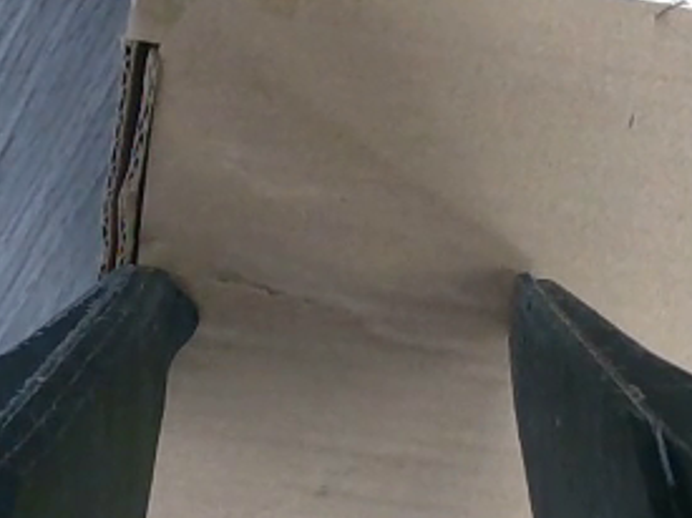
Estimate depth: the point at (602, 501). roughly 9.8 cm
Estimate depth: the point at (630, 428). roughly 8.8 cm
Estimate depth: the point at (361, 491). roughly 16.4 cm
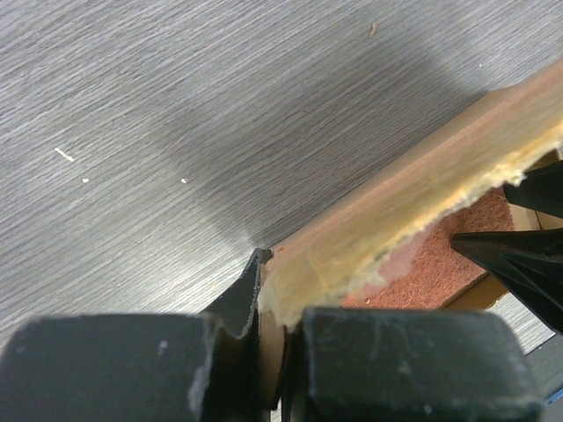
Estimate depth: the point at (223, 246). roughly 22.6 cm
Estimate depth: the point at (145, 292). roughly 22.1 cm
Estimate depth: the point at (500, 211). roughly 24.2 cm
